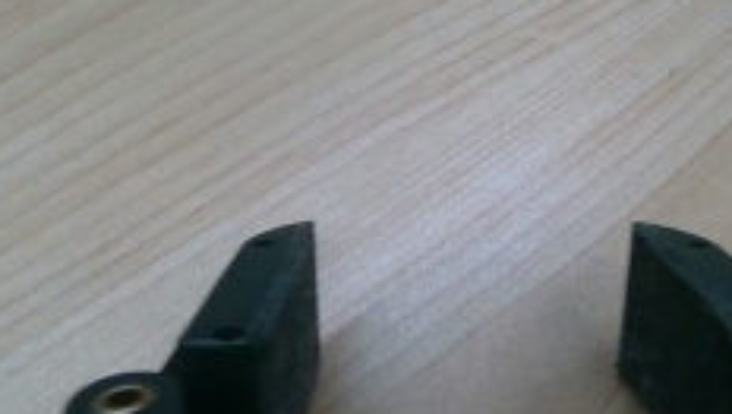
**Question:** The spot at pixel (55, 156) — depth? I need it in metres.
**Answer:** The depth is 0.158 metres.

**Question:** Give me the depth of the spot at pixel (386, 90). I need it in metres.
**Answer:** Roughly 0.189 metres from the viewpoint.

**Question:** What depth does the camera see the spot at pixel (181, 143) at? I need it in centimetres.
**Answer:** Somewhere near 16.8 centimetres.

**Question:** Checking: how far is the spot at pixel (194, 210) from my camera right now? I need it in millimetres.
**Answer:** Depth: 154 millimetres.

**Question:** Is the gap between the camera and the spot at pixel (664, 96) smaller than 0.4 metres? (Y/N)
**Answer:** Y

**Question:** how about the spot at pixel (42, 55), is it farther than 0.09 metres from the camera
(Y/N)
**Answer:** Y

